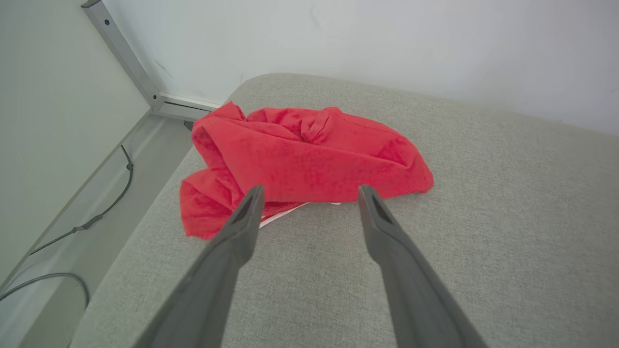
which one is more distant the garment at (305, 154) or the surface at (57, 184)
the surface at (57, 184)

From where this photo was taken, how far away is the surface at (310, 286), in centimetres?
about 19.5 cm

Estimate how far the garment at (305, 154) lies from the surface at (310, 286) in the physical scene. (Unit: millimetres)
about 109 mm

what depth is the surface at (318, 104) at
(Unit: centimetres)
about 32.5 cm

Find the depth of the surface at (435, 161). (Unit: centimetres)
about 25.8 cm

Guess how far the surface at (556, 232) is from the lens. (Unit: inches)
about 8.2 in

